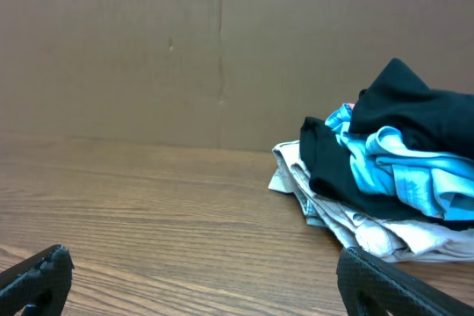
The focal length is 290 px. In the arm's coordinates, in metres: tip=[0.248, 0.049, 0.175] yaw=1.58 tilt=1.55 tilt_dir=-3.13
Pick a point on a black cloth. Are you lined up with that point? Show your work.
Black cloth: at (439, 117)
Going straight down, the gripper lands: below the image
Error right in the image ≈ 0.243 m
Error up in the image ≈ 0.216 m
Image right, in the arm's axes = (cos(yaw), sin(yaw)) = (cos(1.58), sin(1.58)) = (-0.009, 1.000)
Image up, in the arm's axes = (-sin(yaw), cos(yaw)) = (-1.000, -0.009)
Move = error right × image right + error up × image up = 0.243 × (-0.009, 1.000) + 0.216 × (-1.000, -0.009) = (-0.218, 0.241) m
New position = tip + move = (0.248, 0.049) + (-0.218, 0.241) = (0.030, 0.290) m
Distance to move = √((-0.218)² + 0.241²) = 0.325 m
Lined up (within 0.02 m)? 0.325 ≥ 0.02, so no
